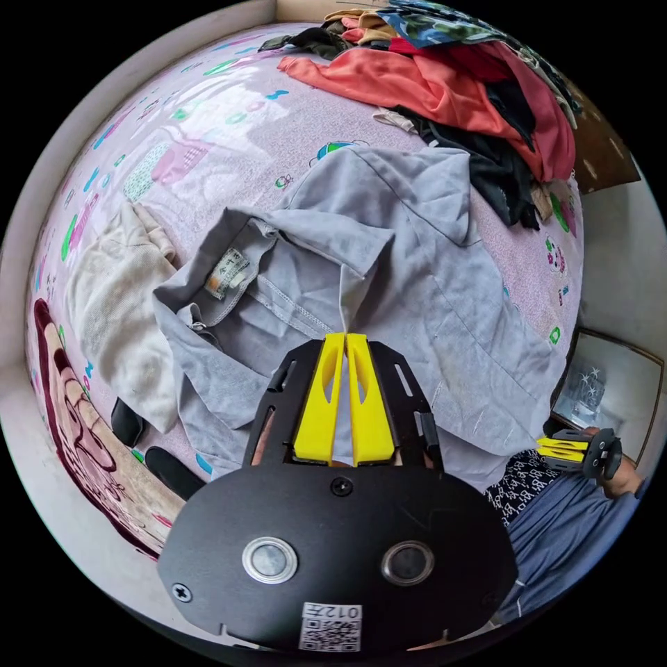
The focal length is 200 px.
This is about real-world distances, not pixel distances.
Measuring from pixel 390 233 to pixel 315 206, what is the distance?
0.089 meters

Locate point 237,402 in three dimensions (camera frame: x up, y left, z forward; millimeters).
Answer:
(-59, 92, 164)

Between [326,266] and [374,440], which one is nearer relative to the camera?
[374,440]

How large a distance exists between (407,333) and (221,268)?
0.698 ft

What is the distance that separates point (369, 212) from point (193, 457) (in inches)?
16.52

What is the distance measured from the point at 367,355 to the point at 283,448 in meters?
0.062

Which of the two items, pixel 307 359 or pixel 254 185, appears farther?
pixel 254 185

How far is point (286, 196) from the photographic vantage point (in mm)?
186

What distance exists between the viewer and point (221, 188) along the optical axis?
0.602 ft

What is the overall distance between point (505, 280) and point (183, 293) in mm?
434

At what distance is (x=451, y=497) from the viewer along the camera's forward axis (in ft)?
0.133

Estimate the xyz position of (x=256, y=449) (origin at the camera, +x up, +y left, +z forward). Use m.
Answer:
(-0.041, 0.030, 0.063)

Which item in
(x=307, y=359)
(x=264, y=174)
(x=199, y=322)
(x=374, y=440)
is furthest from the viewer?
(x=264, y=174)

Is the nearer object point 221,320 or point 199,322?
point 199,322

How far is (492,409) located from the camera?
9.34 inches

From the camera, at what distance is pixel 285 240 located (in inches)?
7.35

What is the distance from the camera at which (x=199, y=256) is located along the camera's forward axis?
0.154 meters

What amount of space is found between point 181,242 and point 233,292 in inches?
4.74

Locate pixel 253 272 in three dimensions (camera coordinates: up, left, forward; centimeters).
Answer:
(7.0, 8.6, 18.8)

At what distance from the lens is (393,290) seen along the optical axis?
0.204 meters

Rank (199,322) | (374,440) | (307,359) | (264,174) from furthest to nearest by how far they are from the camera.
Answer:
(264,174) > (199,322) > (307,359) > (374,440)

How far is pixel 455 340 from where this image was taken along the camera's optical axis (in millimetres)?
223

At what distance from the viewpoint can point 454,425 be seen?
226mm
